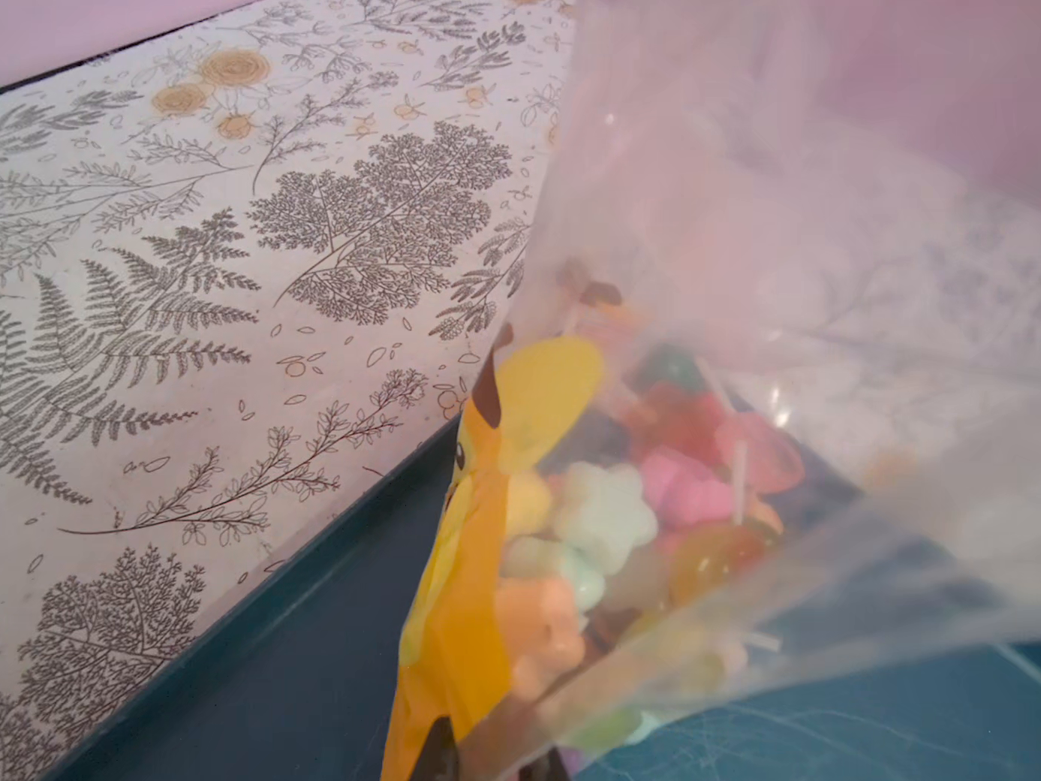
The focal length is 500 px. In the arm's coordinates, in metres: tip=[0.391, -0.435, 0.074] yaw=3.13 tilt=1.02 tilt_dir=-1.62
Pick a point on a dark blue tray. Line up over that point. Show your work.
Dark blue tray: at (980, 765)
Spot straight below the gripper: (495, 732)
Offset right in the picture ≈ 0.144 m
Offset up in the picture ≈ -0.004 m
Picture right, in the arm's axes = (cos(yaw), sin(yaw)) = (cos(3.13), sin(3.13)) = (-1.000, 0.012)
Picture up, in the arm's axes = (-sin(yaw), cos(yaw)) = (-0.012, -1.000)
Move = offset right × picture right + offset up × picture up = 0.144 × (-1.000, 0.012) + (-0.004) × (-0.012, -1.000) = (-0.144, 0.006) m
Target = tip + move = (0.391, -0.435) + (-0.144, 0.006) = (0.247, -0.429) m
Length of the move = √((-0.144)² + 0.006²) = 0.144 m
Lined up before the move (within 0.02 m)? 0.144 ≥ 0.02, so no
